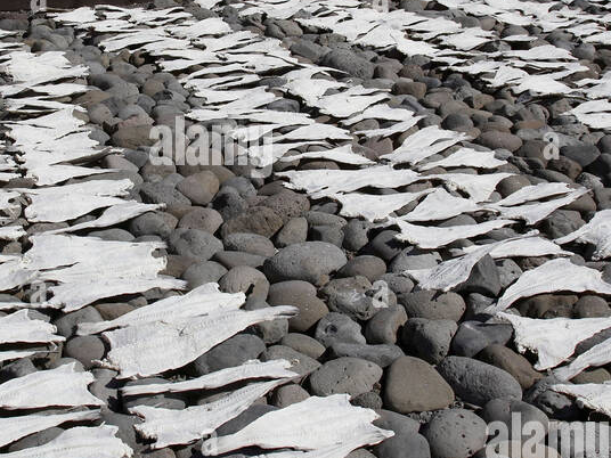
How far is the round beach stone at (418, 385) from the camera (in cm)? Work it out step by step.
Opposite edges: (382, 395), (454, 395)
Physical size: about 18.1 cm
Size in the image = 454 - 382 = 72 px
Focal length: about 1130 px
Distance from the camera = focal length * physical size / size in the image = 1130 * 18.1 / 72 = 284.1 cm
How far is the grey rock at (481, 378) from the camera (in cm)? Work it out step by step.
Opposite edges: (438, 370), (523, 394)
Physical size: about 22.4 cm
Size in the image = sqrt((523 - 438)^2 + (394 - 370)^2) = 88 px
Distance from the camera = focal length * physical size / size in the image = 1130 * 22.4 / 88 = 287.6 cm
